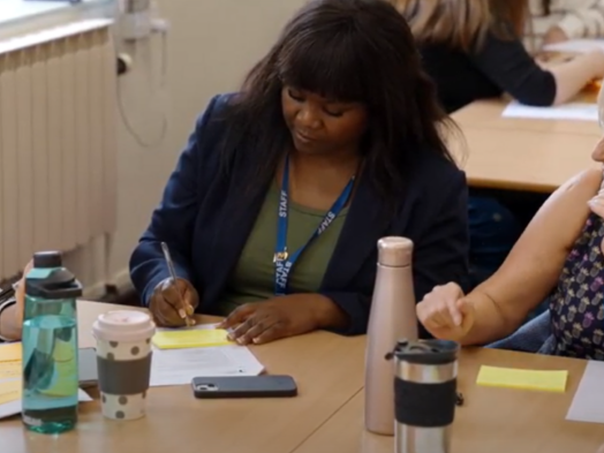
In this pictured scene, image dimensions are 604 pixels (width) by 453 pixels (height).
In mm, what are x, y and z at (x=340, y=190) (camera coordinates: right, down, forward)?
(69, -64, 2521)

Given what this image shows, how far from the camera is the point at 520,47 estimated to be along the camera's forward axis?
3938 mm

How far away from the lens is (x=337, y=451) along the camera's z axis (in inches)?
71.4

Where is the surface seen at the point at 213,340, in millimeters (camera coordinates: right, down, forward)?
(-140, 181, 2209)

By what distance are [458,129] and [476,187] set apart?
523mm

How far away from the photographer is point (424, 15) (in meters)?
3.96

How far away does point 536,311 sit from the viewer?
8.90 feet

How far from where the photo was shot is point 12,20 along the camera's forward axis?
12.4 ft

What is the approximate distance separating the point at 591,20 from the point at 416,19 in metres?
1.36

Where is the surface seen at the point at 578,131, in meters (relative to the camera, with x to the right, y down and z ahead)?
(0.72, -0.25, 3.69)

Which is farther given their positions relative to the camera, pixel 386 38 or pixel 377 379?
pixel 386 38

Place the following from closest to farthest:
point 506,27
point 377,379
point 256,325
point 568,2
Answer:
point 377,379 → point 256,325 → point 506,27 → point 568,2

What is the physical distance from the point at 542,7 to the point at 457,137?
241 cm

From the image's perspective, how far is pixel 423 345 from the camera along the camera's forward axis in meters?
1.66

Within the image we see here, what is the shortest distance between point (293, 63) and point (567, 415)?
81 cm

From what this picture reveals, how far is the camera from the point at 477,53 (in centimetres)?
394

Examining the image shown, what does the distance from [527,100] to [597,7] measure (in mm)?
1462

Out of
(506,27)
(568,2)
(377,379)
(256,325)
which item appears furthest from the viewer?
(568,2)

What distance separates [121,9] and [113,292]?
89cm

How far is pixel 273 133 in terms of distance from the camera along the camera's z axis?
2530 millimetres

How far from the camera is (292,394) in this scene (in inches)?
78.9

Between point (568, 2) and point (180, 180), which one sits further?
point (568, 2)

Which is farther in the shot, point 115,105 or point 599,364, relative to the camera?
point 115,105
